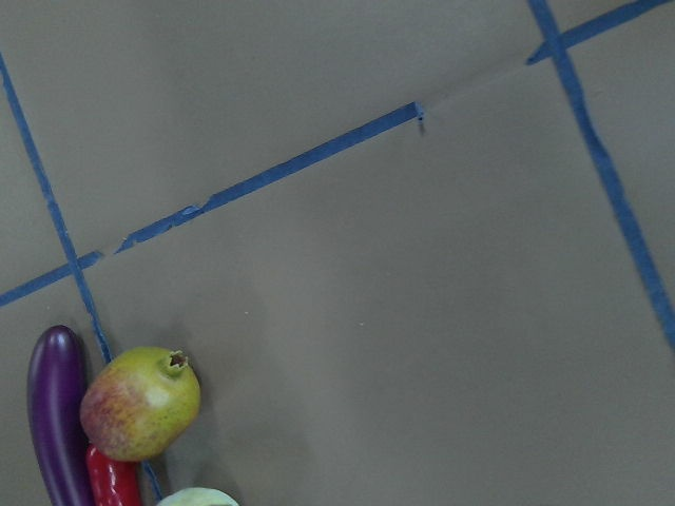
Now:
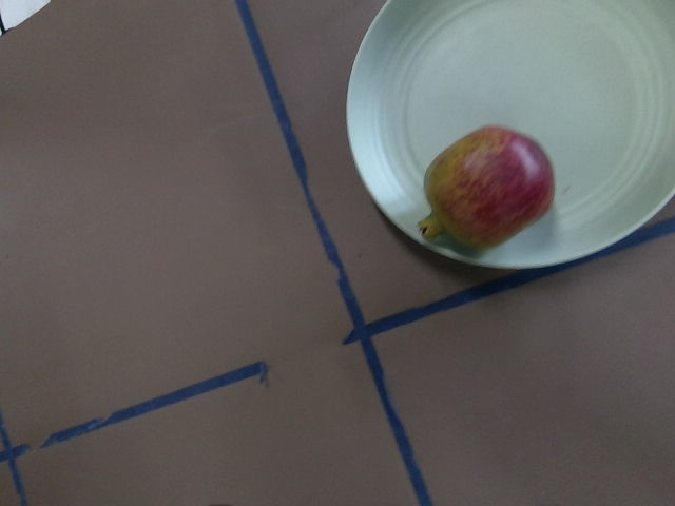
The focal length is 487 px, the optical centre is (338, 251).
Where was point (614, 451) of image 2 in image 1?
out of view
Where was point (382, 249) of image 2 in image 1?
out of view
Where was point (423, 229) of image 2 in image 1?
out of view
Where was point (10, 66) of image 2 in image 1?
out of view
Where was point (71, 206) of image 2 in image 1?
out of view
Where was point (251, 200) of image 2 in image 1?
out of view
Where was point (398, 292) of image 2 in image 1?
out of view
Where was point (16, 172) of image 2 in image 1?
out of view
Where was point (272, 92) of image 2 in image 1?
out of view
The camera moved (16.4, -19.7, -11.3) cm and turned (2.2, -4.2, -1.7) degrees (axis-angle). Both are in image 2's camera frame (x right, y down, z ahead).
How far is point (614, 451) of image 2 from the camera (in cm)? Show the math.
In image 1: out of view, so can't triangulate
Depth by eye ~ 33.2 cm
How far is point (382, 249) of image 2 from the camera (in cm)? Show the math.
In image 1: out of view, so can't triangulate
Depth by eye ~ 38.0 cm
